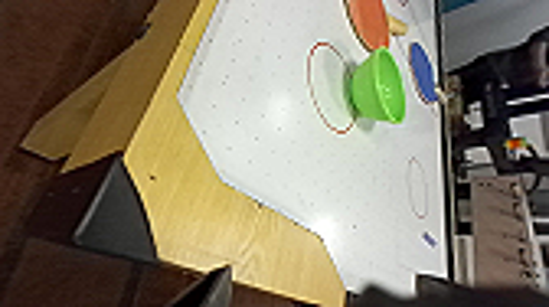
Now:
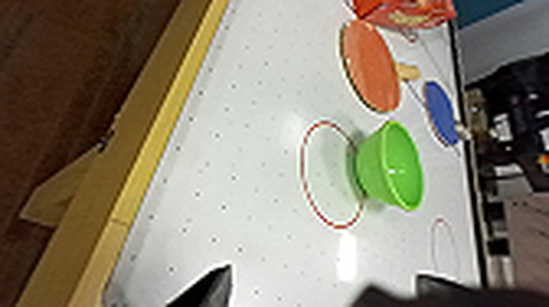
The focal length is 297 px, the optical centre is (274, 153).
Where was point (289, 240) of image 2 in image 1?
[297, 123]
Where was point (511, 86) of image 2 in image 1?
[486, 74]
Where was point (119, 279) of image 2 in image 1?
[180, 98]
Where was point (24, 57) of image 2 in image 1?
out of view
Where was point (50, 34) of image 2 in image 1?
out of view
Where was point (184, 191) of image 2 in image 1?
[223, 54]
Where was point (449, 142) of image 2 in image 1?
[429, 99]
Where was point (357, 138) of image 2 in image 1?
[352, 67]
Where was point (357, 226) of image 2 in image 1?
[350, 136]
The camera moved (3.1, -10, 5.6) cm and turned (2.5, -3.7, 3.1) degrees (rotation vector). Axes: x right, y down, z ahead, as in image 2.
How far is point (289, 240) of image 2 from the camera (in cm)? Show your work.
In image 1: (297, 123)
Lens distortion: small
Corrected for the turn = (297, 123) rotated by (-2.5, 3.7, -3.1) degrees = (315, 134)
Disparity in y = 134 - 240 = -106 px
Pixels from centre = 134 - 153 = -19 px
Depth = (focal length × move down - pixels from centre × move ahead) / disparity = (297 × (-10) - (-19) × 5.6) / (-106) = (-2970 - (-106.4)) / (-106) = -2863.6 / (-106) = 27.0 cm
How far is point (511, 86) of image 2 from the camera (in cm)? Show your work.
In image 1: (486, 74)
Lens distortion: small
Corrected for the turn = (486, 74) rotated by (-2.5, 3.7, -3.1) degrees = (509, 72)
Disparity in y = 72 - 86 = -14 px
Pixels from centre = 72 - 153 = -81 px
Depth = (focal length × move down - pixels from centre × move ahead) / disparity = (297 × (-10) - (-81) × 5.6) / (-14) = (-2970 - (-453.6)) / (-14) = -2516.4 / (-14) = 179.7 cm
